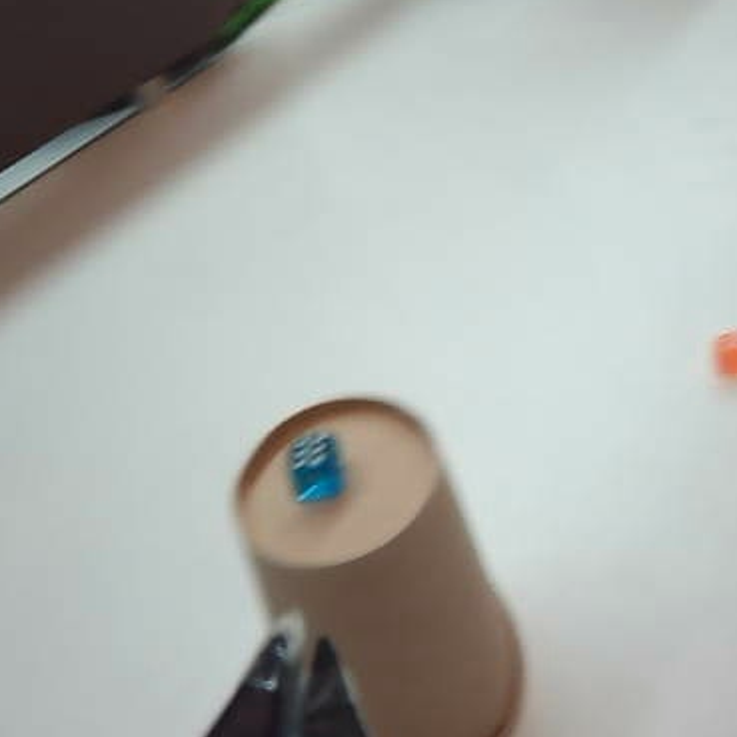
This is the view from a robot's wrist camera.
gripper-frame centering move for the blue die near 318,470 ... Left by 0.8cm, then down by 6.2cm.
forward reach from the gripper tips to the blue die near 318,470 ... 11.0cm.
